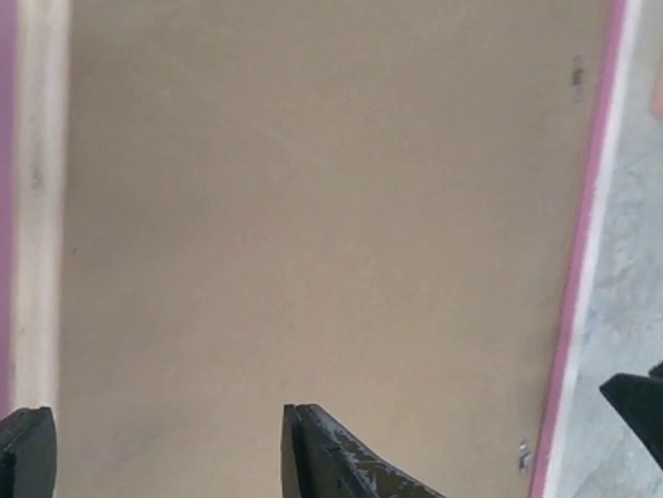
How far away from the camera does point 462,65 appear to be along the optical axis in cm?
34.3

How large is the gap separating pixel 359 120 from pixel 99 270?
130mm

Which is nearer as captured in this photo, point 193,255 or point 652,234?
point 193,255

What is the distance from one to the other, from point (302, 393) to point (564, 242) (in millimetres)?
208

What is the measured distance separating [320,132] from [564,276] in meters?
0.218

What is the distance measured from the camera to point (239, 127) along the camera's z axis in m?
0.257

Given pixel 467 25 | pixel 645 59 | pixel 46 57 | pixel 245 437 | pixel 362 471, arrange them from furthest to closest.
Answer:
pixel 645 59 > pixel 467 25 > pixel 245 437 > pixel 46 57 > pixel 362 471

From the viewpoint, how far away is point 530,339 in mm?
426

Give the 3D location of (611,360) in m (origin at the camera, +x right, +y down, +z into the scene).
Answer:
(0.186, 0.077, 0.505)

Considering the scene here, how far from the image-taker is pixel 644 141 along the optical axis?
482 millimetres

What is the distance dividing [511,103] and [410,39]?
0.082 metres

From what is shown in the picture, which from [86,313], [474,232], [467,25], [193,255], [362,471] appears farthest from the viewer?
[474,232]

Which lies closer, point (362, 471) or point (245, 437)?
point (362, 471)

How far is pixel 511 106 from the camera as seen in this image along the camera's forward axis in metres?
0.374

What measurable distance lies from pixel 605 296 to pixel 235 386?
0.974 ft

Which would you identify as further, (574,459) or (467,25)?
(574,459)

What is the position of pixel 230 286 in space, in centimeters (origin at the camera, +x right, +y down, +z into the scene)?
(-3.9, 1.4, 26.4)

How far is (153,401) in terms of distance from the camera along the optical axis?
0.804ft

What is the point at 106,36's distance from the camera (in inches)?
8.49

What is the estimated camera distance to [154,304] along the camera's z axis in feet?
0.791

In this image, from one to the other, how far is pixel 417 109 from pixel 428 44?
2.8 centimetres

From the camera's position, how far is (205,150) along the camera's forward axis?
0.814ft

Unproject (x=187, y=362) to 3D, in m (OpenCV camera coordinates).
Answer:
(-0.054, 0.042, 0.255)
